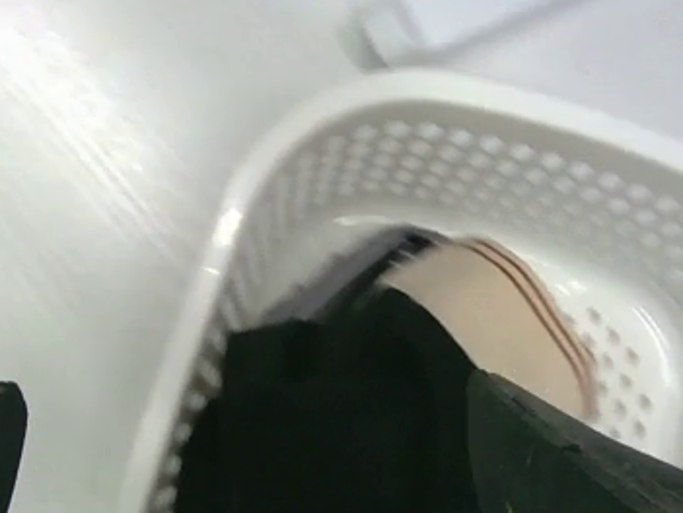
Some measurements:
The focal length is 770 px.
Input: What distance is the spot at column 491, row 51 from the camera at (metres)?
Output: 0.363 m
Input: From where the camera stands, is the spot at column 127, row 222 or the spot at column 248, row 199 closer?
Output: The spot at column 248, row 199
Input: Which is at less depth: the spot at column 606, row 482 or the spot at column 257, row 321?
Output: The spot at column 606, row 482
